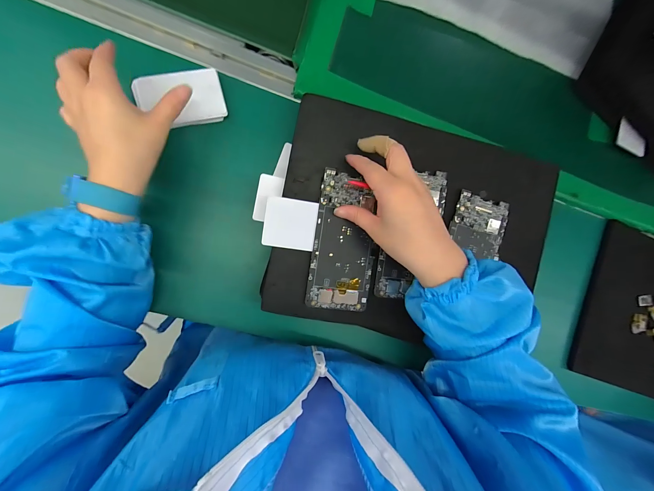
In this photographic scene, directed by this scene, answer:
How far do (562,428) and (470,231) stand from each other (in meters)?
0.213

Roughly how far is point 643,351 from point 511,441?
1.379 feet

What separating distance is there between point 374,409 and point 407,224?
0.544ft

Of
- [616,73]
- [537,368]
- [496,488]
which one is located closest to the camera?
[496,488]

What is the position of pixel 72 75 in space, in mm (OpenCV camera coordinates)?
(-225, -150, 245)

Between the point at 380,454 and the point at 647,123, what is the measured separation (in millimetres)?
619

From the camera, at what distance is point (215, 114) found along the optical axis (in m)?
0.328

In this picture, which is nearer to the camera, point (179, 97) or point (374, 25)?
point (179, 97)

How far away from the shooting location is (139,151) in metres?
0.254

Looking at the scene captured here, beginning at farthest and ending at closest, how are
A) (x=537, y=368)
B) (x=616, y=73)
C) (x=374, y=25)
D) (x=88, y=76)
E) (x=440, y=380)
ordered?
1. (x=616, y=73)
2. (x=374, y=25)
3. (x=440, y=380)
4. (x=537, y=368)
5. (x=88, y=76)

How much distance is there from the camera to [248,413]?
213mm

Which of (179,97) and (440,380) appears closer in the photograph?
(179,97)

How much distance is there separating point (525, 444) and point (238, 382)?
25.6 cm

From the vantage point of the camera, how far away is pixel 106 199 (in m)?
0.256

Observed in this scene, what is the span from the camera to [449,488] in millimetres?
195

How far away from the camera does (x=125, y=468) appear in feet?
0.592

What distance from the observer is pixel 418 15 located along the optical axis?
0.380m

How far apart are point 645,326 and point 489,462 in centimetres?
43.3

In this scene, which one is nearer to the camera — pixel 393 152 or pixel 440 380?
pixel 393 152

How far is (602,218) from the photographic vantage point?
0.468 m

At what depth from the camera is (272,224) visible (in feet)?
1.000

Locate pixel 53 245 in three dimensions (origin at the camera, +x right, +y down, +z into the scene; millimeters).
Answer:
(-215, 0, 218)

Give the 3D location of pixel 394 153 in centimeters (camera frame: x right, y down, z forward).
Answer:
(6.5, -8.8, 26.6)
